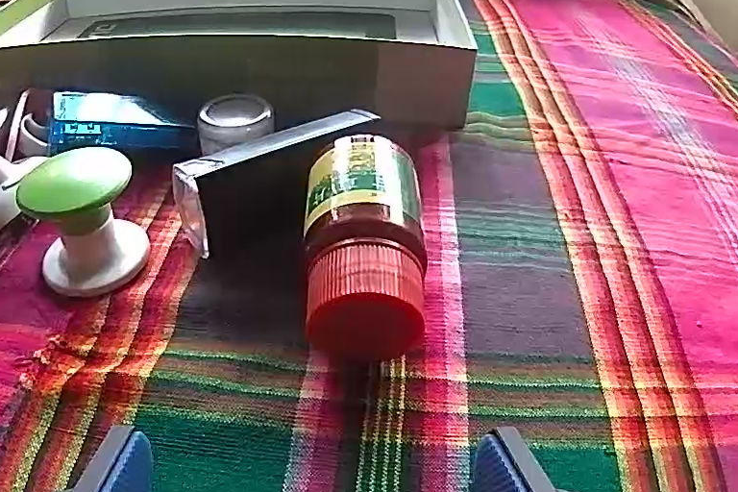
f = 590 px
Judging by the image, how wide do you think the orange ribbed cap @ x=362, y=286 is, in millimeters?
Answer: It's about 25 mm across.
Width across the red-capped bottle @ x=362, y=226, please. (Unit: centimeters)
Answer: Best guess: 2.8 cm.
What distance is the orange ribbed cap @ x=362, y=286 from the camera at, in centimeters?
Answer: Maybe 12.7 cm.
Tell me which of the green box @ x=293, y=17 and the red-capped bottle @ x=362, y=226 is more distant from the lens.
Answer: The green box, I'd say.
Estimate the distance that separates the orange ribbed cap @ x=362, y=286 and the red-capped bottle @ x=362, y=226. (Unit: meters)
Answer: ~0.018 m
